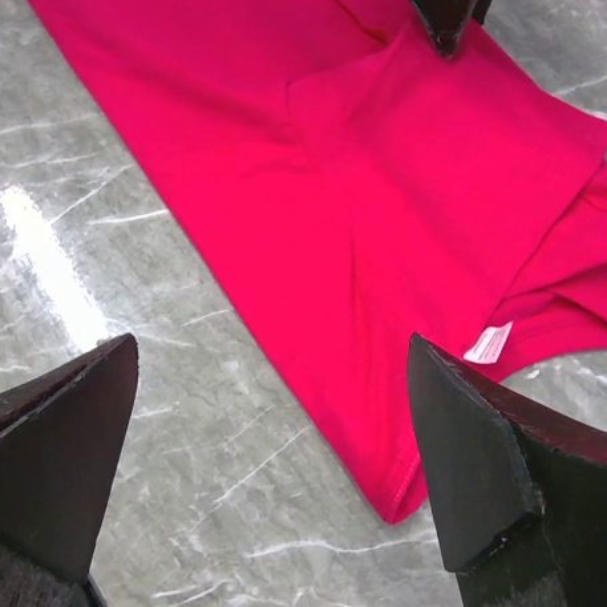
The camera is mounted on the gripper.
Looking at the image, is the small white neck label situated on the gripper's left or right? right
What forward distance along the tool axis separates the fingertips from the red cloth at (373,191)? 7.2 inches
How far away along the pointing direction is the small white neck label from the gripper fingertips? 3.4 inches
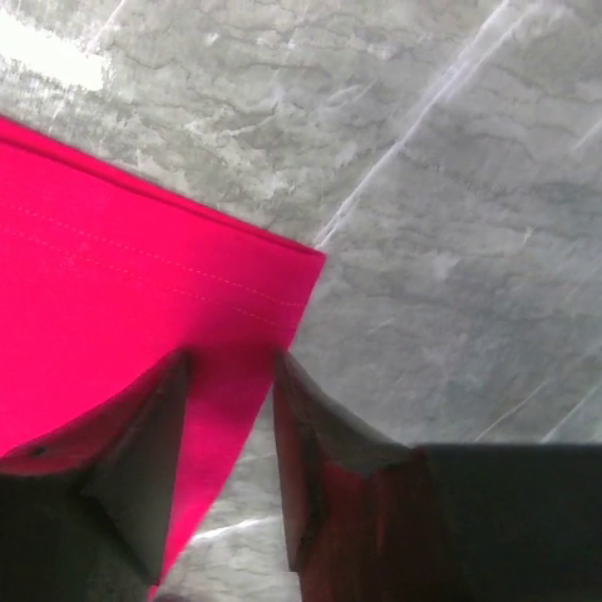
Looking at the image, is the red cloth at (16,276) situated on the gripper's left or right? left
What forward distance along the tool axis separates the fingertips from the red cloth? 0.4 inches
